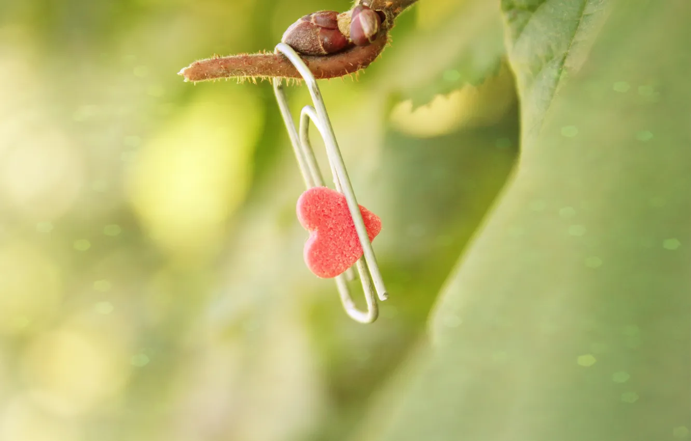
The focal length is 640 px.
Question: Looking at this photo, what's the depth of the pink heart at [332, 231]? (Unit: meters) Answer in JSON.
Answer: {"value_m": 0.064}

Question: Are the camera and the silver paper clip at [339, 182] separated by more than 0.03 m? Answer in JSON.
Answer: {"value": true}

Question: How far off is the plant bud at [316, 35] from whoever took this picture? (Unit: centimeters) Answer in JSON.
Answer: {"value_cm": 6.0}

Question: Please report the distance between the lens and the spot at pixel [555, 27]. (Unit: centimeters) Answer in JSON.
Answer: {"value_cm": 6.3}

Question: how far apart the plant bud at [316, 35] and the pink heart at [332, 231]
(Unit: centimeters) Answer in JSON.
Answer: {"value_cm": 1.9}

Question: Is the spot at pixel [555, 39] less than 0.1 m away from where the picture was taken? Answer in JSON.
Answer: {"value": true}

